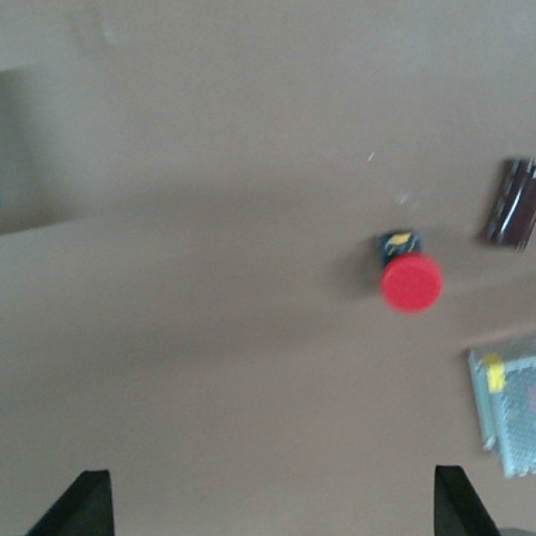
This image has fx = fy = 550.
If the gripper and the red button at (411, 278) were listed in the camera's left-to-right order, would the red button at (411, 278) come first?

No

If the camera were level and pointing due north, would the red button at (411, 278) be toward the east or west?

East

